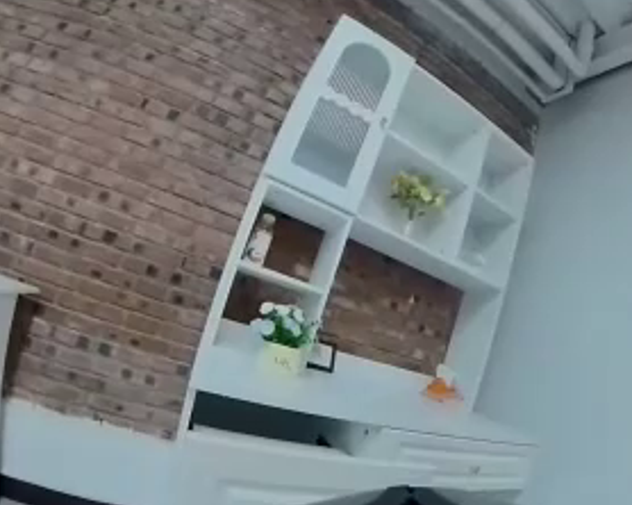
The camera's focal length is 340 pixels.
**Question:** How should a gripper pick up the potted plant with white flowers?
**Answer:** Grip the pot, not the flowers, and keep it upright.

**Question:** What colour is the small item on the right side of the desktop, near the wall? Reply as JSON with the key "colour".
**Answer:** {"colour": "orange"}

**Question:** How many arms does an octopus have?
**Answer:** An octopus has eight arms.

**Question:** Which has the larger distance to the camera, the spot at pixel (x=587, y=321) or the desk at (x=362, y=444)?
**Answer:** the spot at pixel (x=587, y=321)

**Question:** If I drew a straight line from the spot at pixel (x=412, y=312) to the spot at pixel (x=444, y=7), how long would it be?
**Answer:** 4.9 feet

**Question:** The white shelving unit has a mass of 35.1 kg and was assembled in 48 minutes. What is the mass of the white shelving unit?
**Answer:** 35.1 kg

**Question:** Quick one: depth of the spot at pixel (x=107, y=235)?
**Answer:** 3.8 feet

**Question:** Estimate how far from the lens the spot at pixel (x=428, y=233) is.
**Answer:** 4.4 feet

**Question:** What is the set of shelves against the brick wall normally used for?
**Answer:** It is used for storing and displaying things.

